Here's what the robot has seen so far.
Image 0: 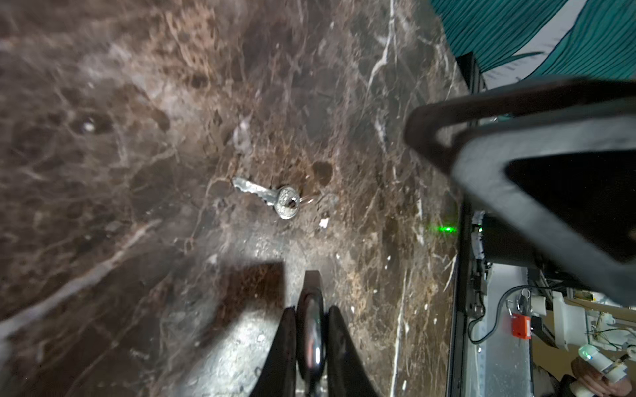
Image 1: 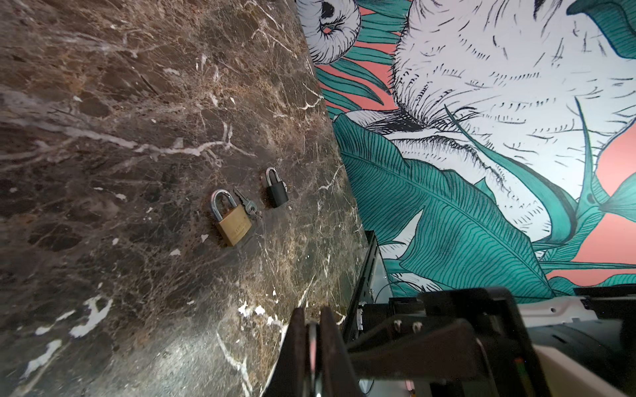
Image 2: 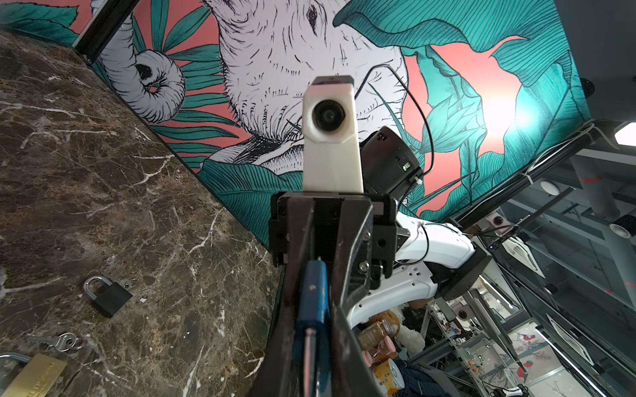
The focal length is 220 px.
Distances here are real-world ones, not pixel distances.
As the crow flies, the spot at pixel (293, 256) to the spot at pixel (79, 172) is 43.0 centimetres.
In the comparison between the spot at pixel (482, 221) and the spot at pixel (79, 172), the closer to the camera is the spot at pixel (79, 172).
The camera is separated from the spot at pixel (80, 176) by 34.8 centimetres.
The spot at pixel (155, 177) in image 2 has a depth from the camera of 47.5 centimetres.
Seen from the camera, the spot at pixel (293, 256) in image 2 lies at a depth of 11.7 centimetres.
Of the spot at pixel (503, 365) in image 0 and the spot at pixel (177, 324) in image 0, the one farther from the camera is the spot at pixel (503, 365) in image 0.
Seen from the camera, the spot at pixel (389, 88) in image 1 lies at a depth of 60.3 centimetres.
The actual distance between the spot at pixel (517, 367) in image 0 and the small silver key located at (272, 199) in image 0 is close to 62.5 centimetres.
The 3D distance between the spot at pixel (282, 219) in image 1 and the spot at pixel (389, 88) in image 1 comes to 48.3 centimetres.
